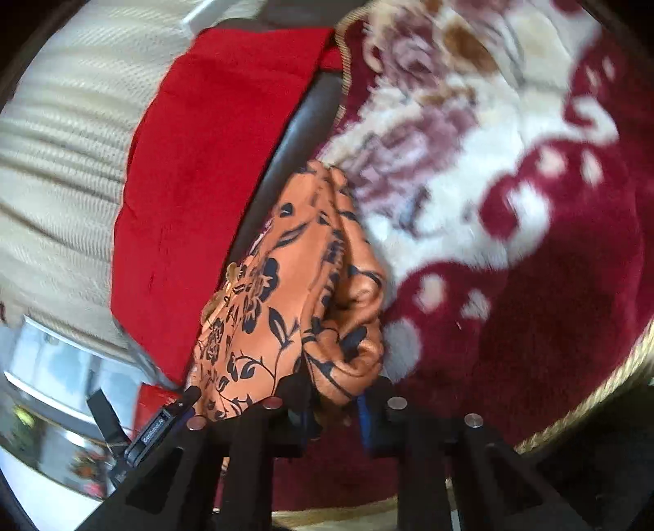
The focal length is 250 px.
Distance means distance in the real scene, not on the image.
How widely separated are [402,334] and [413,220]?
7.3 centimetres

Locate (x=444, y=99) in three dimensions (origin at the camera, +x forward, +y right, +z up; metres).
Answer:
(0.168, 0.102, 0.172)

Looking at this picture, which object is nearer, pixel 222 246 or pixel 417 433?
pixel 417 433

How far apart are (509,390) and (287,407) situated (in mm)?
95

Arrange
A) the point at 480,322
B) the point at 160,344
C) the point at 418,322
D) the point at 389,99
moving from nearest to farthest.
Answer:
the point at 480,322 → the point at 418,322 → the point at 389,99 → the point at 160,344

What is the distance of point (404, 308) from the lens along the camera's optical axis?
14.2cm

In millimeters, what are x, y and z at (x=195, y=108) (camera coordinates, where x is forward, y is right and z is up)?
(406, -314, 408)

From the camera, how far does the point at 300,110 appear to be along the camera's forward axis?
38.3cm

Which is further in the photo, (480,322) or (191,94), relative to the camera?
(191,94)

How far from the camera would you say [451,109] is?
0.513ft

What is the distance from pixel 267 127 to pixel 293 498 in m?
0.558

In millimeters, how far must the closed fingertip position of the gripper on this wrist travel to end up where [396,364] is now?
35

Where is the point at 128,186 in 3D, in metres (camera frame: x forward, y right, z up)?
(0.528, -0.609, 0.301)

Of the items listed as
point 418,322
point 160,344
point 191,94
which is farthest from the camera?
point 160,344

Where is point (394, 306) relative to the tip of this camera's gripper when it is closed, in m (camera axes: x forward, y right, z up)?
(0.019, 0.035, 0.025)

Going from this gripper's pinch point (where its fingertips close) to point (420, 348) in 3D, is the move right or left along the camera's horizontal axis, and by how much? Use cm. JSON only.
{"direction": "right", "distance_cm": 4.5}

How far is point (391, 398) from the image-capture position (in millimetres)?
84

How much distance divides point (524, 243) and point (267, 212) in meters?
0.469

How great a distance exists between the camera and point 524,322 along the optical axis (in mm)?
91

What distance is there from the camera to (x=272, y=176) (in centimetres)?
45.0

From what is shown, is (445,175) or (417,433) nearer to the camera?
(417,433)

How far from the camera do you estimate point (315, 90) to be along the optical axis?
360 mm

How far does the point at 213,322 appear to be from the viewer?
0.351 m

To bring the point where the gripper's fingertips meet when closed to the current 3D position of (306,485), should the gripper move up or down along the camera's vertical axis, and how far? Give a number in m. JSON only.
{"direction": "down", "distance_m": 0.124}

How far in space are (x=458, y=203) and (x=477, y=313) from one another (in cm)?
6.6

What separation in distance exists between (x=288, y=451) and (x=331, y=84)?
0.506m

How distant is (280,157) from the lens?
0.431 metres
